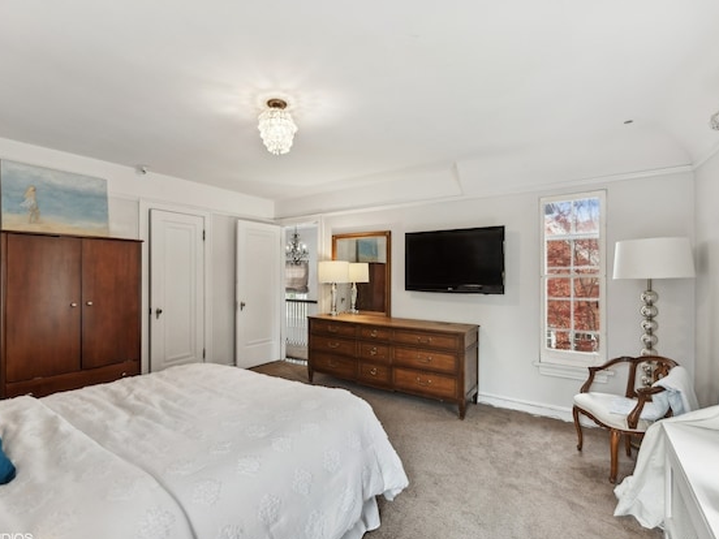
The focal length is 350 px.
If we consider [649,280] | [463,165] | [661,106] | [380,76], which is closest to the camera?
[380,76]

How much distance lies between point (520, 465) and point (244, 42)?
3.19 meters

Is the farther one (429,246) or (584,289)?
(429,246)

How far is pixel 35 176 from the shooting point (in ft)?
9.96

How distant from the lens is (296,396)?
203 centimetres

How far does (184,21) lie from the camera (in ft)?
5.12

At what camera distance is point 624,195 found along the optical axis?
3.20 metres

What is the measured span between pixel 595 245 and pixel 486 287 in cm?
101

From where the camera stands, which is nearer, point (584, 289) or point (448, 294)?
point (584, 289)

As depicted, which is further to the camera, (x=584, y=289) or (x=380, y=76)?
(x=584, y=289)

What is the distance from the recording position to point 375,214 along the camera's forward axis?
179 inches

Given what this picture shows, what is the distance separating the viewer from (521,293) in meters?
3.63

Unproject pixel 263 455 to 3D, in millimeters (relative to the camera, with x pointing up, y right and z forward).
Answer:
(-748, -388, 1401)

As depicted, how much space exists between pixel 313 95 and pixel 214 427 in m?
1.98

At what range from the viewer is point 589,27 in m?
1.68

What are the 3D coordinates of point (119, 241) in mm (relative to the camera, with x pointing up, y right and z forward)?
(254, -2199, 3124)

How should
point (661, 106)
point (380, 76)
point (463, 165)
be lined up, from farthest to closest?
point (463, 165) > point (661, 106) > point (380, 76)

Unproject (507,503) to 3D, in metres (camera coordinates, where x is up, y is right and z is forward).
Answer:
(-1.42, 0.89, 2.18)

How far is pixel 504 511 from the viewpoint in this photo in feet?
6.92

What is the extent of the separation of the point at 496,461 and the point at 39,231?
14.0ft

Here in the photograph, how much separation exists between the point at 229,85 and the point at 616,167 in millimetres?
3165

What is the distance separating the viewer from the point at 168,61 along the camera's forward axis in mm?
1852

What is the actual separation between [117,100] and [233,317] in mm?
3095
